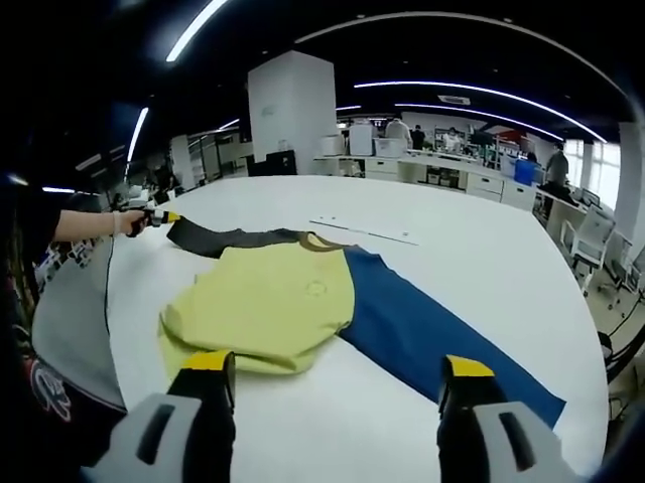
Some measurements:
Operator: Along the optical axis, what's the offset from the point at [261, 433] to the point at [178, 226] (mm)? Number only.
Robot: 370
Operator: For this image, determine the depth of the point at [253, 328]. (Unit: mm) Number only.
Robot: 232
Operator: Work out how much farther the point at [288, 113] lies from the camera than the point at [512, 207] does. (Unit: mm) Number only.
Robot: 1663
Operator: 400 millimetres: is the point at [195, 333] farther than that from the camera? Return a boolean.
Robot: false
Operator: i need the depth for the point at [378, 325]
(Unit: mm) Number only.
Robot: 243
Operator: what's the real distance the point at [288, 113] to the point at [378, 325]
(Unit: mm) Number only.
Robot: 2988
